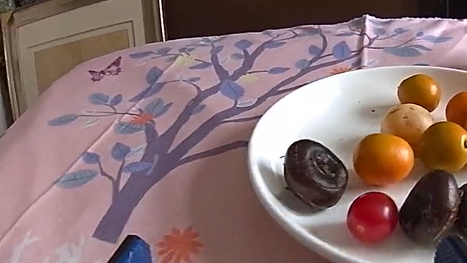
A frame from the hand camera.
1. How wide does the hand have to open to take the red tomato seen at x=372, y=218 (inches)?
1.2
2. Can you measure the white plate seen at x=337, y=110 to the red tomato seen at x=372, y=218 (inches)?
6.0
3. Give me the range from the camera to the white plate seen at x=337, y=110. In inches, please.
13.4
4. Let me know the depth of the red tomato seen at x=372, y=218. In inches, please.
8.0
